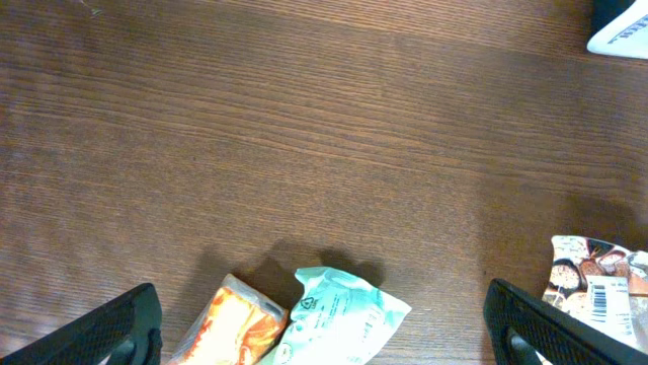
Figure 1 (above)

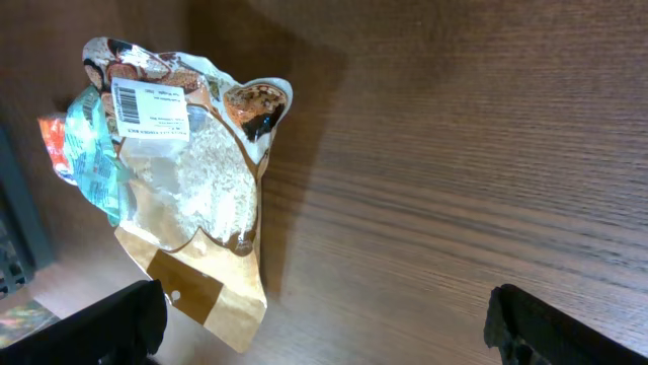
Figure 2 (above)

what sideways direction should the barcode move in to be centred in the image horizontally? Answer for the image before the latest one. left
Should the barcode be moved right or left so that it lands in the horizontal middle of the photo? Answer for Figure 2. right
